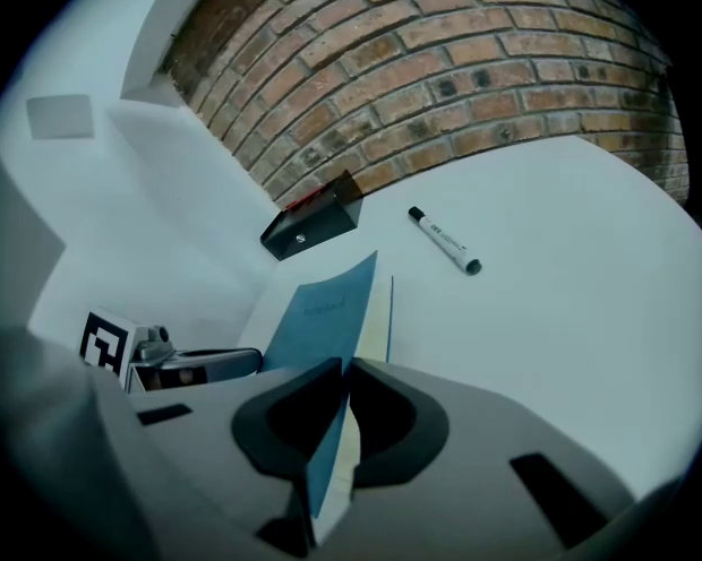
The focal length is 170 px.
more distant of the spot at (435, 138) / the spot at (482, 372): The spot at (435, 138).
the spot at (222, 337) observed depth: 34.5 centimeters.
the spot at (232, 205)/the spot at (435, 233) closer to camera: The spot at (435, 233).
more remote of the spot at (240, 276) and the spot at (375, 285): The spot at (240, 276).
distance from the spot at (435, 138) to the spot at (375, 285): 33.4 centimeters.
